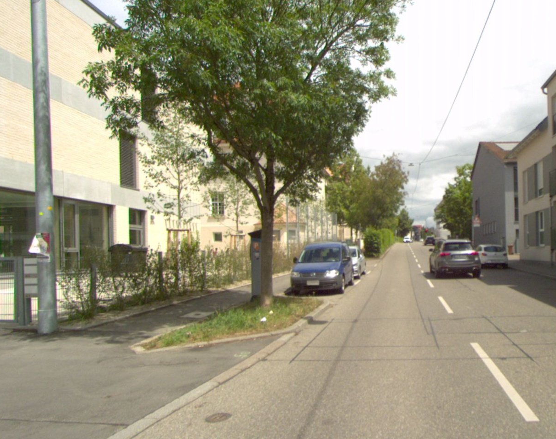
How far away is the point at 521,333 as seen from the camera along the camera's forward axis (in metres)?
6.68

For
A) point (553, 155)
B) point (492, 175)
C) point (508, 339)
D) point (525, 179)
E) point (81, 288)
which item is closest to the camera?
point (508, 339)

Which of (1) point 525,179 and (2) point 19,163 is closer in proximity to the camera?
(2) point 19,163

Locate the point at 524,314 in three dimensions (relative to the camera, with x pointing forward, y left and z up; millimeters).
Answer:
(8376, -5612, -2160)

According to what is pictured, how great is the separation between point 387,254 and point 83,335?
35830mm

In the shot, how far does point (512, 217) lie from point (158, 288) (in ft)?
115

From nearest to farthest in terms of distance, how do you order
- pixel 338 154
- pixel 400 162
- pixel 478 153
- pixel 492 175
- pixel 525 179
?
pixel 338 154 → pixel 525 179 → pixel 400 162 → pixel 492 175 → pixel 478 153

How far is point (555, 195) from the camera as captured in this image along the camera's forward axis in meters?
18.9

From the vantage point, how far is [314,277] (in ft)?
44.3

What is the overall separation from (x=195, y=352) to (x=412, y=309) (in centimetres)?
562

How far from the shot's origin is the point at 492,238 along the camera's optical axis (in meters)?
42.7

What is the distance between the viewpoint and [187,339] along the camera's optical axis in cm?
780

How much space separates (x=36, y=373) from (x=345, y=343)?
4.35m

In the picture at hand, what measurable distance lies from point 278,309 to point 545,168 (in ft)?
62.0

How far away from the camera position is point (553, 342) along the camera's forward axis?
589 centimetres

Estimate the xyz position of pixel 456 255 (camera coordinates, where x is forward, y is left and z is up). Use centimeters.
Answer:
(1561, -717, -139)

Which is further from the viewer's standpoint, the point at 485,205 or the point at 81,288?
the point at 485,205

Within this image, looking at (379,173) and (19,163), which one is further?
(379,173)

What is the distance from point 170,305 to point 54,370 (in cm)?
530

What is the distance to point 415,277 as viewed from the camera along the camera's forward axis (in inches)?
751

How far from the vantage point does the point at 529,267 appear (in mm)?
20735

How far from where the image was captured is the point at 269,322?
875 cm

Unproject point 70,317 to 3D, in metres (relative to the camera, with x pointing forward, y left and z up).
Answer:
(9.65, 3.87, -2.00)
